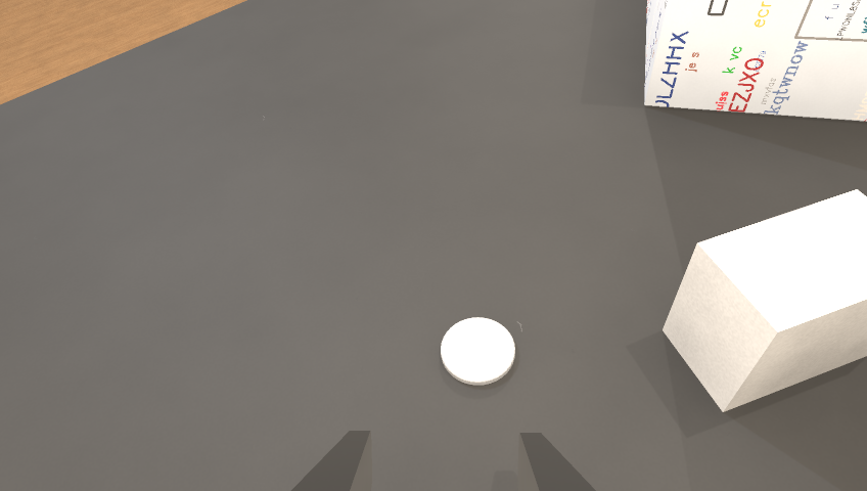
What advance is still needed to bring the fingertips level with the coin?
approx. 0.032 meters

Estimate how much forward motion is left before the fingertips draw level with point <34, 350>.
approx. 0.045 meters

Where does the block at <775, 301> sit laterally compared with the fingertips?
right 0.071 meters

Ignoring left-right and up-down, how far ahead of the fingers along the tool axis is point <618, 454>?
approx. 0.008 meters

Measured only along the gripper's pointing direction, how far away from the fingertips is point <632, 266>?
approx. 0.056 meters

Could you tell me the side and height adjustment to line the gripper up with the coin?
right 0.009 meters; up 0.013 meters

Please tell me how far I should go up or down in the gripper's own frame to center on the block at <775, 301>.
up 0.039 meters

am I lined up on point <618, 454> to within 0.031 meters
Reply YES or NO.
NO

